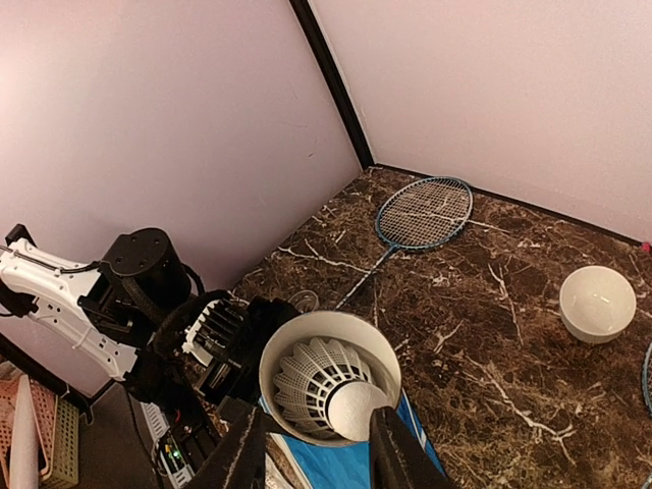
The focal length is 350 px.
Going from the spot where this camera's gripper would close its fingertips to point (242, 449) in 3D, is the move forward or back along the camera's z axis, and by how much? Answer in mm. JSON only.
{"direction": "back", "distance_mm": 23}

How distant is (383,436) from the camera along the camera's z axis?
79mm

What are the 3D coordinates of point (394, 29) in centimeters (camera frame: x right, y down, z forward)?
(15.9, -44.0, 60.6)

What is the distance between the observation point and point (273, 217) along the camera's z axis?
87.9 cm

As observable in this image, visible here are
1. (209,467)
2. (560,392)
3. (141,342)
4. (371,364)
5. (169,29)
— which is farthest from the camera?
(169,29)

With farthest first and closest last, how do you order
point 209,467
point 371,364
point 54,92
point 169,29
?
point 169,29, point 54,92, point 371,364, point 209,467

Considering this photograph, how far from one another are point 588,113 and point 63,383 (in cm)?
120.0

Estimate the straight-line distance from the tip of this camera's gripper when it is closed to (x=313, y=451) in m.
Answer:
0.43

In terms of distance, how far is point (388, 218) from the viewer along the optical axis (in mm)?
759

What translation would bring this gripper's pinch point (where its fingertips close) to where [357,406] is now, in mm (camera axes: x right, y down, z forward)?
(16, 15, 41)

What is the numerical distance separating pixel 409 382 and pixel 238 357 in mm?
318

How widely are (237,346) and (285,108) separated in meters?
0.69

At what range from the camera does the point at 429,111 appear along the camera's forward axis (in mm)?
700

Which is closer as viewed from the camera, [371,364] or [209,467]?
[209,467]

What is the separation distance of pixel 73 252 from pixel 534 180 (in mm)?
941

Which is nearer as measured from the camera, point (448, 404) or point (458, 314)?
point (448, 404)

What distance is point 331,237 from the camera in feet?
2.60

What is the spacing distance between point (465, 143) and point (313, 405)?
2.255 ft

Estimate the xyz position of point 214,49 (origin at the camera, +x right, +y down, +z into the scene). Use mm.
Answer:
(-219, -419, 646)

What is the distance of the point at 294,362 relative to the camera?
0.533ft

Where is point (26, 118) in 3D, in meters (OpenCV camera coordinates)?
(-0.537, -0.235, 0.462)

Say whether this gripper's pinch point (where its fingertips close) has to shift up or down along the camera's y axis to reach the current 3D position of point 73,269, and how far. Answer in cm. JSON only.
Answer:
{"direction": "up", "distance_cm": 2.4}

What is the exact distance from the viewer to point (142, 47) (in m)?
0.55

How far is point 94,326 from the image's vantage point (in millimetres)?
314

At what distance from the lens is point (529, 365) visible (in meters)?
0.41

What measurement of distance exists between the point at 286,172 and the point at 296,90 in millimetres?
210

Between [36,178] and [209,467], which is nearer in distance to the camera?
[209,467]
